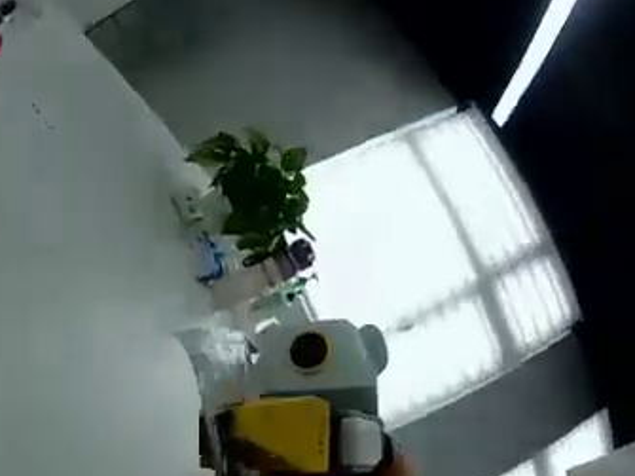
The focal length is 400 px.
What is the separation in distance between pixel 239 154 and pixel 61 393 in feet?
2.891

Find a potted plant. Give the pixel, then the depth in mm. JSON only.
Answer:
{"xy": [258, 188], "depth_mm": 1035}

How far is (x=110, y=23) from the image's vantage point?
2889 mm

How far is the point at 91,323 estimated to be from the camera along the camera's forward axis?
37.0 cm

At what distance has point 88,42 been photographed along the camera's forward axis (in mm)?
886

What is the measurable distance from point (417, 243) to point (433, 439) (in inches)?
48.41

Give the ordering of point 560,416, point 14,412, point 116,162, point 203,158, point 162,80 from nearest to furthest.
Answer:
point 14,412 → point 116,162 → point 203,158 → point 560,416 → point 162,80

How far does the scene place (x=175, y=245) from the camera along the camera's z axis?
2.687 ft

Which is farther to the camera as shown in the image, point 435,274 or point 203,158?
point 435,274

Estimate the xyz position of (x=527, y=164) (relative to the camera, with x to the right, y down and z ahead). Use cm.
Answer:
(157.7, -58.6, 265.2)

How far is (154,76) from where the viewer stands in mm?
2762

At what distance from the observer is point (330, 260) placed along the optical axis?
251.5 cm

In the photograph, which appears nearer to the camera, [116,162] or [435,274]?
[116,162]

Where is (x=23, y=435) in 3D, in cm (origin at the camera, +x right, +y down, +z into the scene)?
(-20.4, 13.6, 20.1)

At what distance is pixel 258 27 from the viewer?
2843mm

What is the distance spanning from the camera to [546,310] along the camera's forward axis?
241.5 cm

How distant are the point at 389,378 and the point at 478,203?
4.241ft

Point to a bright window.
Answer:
(442, 236)

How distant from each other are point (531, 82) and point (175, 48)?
2535 mm
